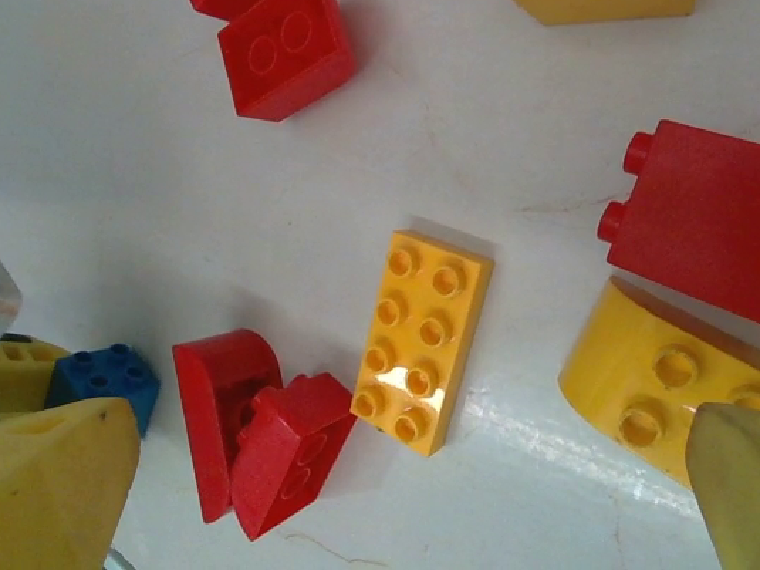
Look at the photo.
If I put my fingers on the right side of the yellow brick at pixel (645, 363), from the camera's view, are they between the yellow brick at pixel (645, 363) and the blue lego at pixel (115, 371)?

no

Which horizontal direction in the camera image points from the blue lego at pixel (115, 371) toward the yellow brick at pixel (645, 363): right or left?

right

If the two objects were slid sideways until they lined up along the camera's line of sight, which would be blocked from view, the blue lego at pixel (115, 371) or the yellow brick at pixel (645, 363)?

the blue lego

